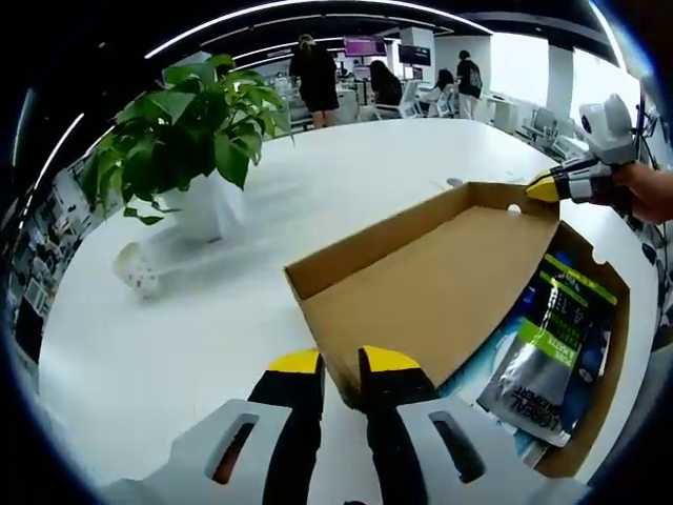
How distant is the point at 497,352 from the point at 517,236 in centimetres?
13.3

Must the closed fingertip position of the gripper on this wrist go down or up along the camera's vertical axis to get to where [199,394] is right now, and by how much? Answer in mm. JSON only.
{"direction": "down", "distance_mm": 108}

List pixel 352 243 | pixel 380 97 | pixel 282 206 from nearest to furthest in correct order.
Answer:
pixel 352 243
pixel 282 206
pixel 380 97

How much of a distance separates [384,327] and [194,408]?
0.228 metres

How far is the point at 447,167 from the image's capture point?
1.513 ft

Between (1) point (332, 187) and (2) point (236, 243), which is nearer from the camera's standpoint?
(2) point (236, 243)

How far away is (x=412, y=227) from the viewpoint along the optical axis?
0.834 ft

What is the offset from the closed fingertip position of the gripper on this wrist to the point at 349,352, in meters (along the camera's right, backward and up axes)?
(0.006, -0.022, -0.021)

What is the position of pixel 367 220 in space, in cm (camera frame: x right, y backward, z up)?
(3.5, -34.3, 4.8)

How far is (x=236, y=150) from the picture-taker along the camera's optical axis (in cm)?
21.5

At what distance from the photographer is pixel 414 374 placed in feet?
0.259

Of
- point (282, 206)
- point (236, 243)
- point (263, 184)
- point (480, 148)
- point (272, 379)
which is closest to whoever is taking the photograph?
point (272, 379)

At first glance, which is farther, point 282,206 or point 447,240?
point 282,206

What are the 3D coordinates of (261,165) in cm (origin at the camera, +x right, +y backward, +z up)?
(-24.2, -57.9, 24.8)

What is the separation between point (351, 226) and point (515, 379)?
29.2cm

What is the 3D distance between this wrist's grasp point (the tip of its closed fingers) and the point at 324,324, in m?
0.060

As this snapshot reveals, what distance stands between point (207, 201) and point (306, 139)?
532 mm

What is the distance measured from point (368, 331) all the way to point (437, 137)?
71.8 centimetres

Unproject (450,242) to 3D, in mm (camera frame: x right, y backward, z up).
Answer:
(118, -228, 10)

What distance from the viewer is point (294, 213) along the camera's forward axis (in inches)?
14.95

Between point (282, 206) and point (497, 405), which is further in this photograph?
point (282, 206)

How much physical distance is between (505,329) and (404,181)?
350 millimetres

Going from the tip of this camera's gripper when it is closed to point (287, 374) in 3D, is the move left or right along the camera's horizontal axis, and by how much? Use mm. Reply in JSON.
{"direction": "left", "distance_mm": 21}

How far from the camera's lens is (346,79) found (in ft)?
9.149

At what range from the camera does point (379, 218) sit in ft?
1.133

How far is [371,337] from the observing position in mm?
155

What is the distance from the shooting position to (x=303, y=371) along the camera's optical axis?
0.084 m
